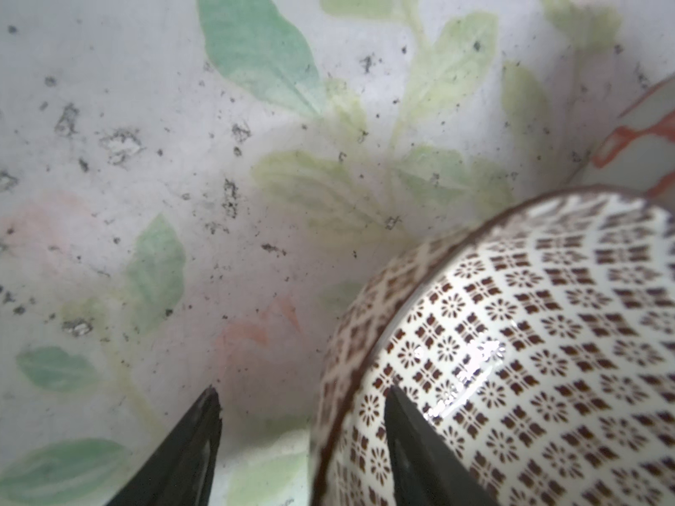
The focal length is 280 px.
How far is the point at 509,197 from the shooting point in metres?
0.14

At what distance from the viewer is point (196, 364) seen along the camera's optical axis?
0.10 metres

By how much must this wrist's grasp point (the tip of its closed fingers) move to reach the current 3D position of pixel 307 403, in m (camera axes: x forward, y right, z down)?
(0.019, 0.000, 0.008)

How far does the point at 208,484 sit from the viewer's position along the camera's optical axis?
0.257 feet

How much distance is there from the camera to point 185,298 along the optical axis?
3.67 inches

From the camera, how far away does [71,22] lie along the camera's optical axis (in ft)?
0.24

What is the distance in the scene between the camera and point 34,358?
7.9 cm

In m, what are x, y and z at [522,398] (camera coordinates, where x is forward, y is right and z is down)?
(0.129, 0.075, 0.055)

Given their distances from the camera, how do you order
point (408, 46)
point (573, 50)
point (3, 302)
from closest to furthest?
point (3, 302) → point (408, 46) → point (573, 50)

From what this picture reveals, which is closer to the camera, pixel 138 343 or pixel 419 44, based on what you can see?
pixel 138 343

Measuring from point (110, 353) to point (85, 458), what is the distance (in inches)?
1.35

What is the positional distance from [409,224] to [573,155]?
0.10 metres

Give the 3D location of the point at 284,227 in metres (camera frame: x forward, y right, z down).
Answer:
(0.104, -0.020, -0.009)

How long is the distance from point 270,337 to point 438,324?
0.217 ft

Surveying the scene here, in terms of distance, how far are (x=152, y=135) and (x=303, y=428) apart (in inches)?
4.52

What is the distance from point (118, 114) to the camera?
8.1 centimetres

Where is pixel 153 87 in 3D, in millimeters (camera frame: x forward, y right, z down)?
(84, -60, -50)

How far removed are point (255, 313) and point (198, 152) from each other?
0.187ft

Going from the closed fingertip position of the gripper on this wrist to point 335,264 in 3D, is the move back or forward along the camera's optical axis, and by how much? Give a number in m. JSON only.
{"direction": "forward", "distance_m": 0.018}

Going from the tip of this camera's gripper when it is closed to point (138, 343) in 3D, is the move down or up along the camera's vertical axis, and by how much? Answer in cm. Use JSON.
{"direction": "up", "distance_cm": 1.9}

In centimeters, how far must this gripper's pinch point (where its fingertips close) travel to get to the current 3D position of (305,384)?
1.8

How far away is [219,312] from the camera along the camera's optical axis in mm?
98

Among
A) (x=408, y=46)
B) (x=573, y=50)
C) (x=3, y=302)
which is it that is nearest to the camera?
(x=3, y=302)

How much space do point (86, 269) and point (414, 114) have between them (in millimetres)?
130

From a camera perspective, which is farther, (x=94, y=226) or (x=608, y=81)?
(x=608, y=81)

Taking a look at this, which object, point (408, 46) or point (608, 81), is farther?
point (608, 81)

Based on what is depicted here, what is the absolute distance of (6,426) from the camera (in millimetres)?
78
